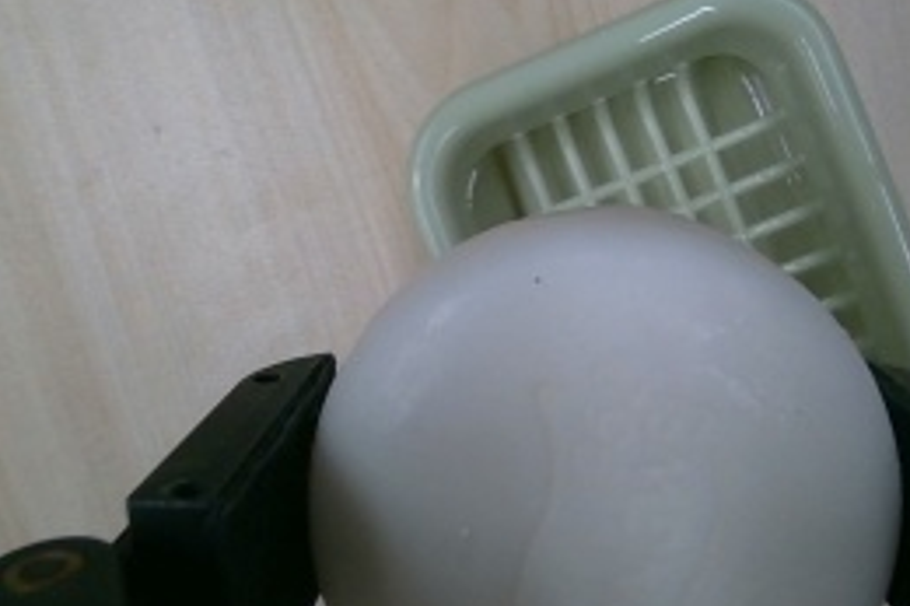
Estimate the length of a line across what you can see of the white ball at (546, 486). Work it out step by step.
Real size ≈ 6.2 cm
Endpoints: (313, 486), (897, 486)
Apparent size = 897 − 313 = 584 px
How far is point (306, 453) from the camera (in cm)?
8.3
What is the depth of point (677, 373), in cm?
7.3
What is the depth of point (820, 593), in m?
0.076
